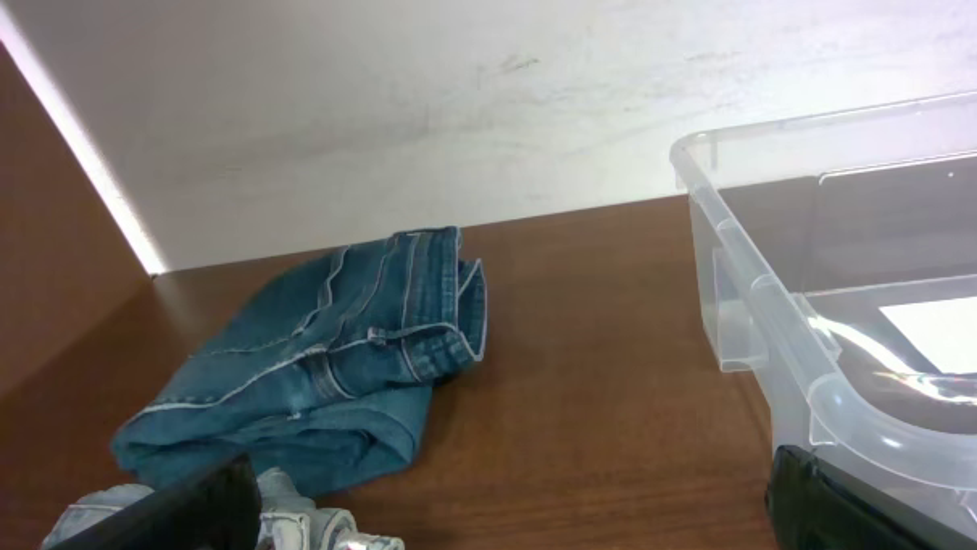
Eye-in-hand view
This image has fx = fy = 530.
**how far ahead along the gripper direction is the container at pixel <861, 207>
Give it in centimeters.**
27.2 cm

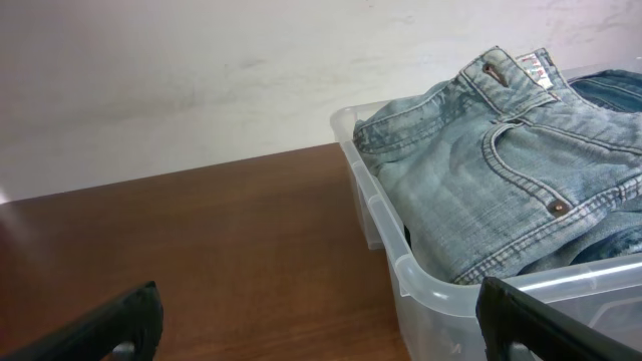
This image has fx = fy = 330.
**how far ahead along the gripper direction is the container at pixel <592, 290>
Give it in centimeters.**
2.8 cm

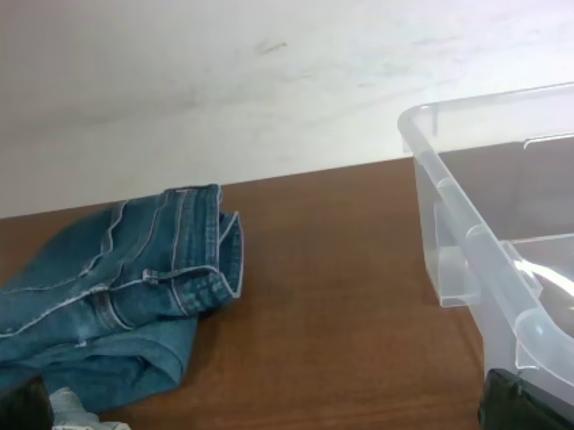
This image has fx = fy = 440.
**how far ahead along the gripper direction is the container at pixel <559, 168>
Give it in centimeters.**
27.2 cm

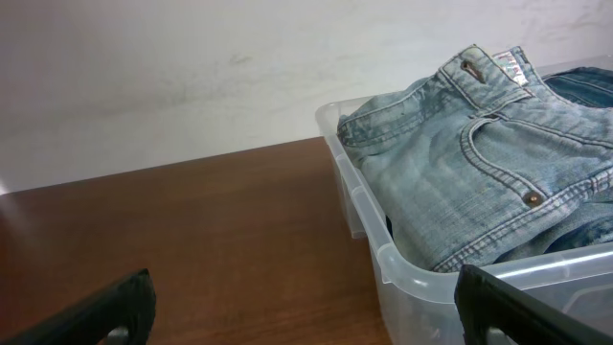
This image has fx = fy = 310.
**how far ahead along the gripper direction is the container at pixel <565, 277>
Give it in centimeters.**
2.9 cm

